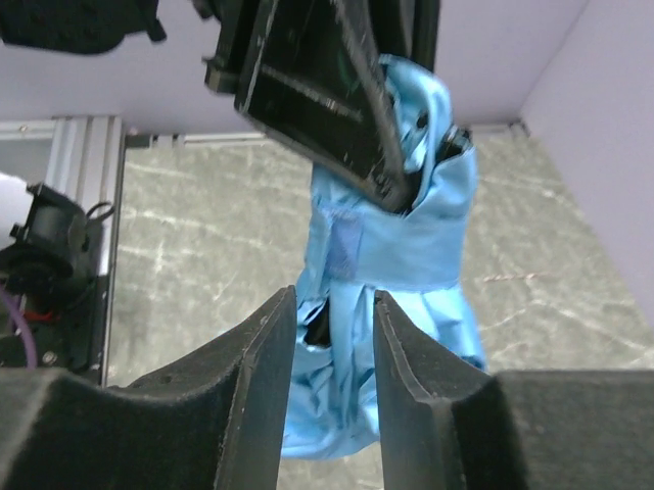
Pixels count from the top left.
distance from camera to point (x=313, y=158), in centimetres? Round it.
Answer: It's about 19 centimetres away.
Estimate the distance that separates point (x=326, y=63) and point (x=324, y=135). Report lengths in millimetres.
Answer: ~28 millimetres
